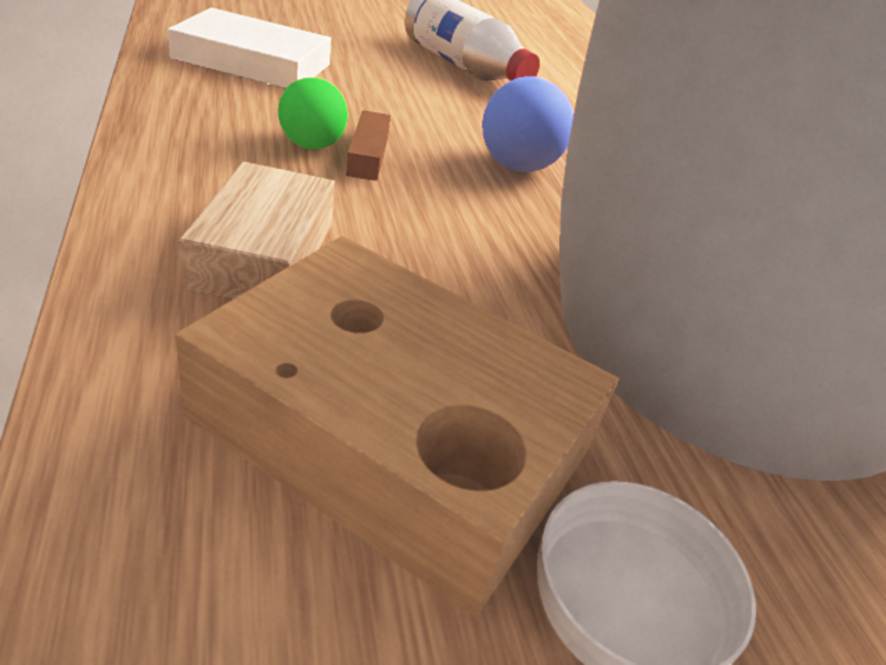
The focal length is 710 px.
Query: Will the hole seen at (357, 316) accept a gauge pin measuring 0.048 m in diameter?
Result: Nope.
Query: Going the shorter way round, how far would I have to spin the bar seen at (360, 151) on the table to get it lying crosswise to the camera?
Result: About 87 deg.
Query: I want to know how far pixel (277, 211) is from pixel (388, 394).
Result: About 0.159 m.
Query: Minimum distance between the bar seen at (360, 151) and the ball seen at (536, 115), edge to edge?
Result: About 0.068 m.
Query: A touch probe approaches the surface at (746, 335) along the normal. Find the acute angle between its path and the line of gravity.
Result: About 81 deg.
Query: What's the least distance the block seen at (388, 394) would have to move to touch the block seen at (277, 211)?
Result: About 0.016 m.
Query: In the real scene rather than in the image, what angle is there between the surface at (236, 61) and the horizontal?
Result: About 90 deg.
